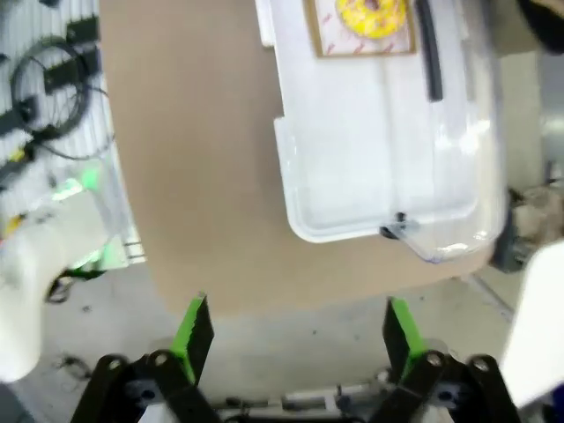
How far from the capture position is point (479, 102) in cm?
25.0

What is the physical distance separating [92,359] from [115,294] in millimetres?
618

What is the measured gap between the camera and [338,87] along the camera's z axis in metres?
0.407

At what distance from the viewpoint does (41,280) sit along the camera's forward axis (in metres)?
0.380

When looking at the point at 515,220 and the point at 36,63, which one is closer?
the point at 36,63

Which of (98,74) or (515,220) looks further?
(515,220)

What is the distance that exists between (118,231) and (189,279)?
24.6cm

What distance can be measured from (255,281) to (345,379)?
147.7cm

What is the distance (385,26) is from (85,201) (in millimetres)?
599

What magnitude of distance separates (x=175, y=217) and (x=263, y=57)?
0.265m

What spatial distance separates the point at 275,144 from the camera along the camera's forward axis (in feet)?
1.437

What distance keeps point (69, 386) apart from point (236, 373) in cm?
138.0

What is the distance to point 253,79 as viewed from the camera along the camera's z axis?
409 millimetres

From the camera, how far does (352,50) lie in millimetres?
389

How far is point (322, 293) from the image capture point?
514mm

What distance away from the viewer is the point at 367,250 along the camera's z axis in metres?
0.490

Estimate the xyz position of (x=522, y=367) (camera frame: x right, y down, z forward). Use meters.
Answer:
(0.661, 0.408, 0.638)

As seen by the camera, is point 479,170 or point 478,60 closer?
point 478,60

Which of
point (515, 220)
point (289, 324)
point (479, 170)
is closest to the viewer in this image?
point (479, 170)

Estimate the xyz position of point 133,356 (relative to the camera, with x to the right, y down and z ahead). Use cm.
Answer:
(-87.0, 80.0, 161.7)

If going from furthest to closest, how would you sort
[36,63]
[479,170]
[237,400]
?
[237,400]
[36,63]
[479,170]

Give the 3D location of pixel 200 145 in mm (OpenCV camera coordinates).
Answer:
(-116, -104, 437)

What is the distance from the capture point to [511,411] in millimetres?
65
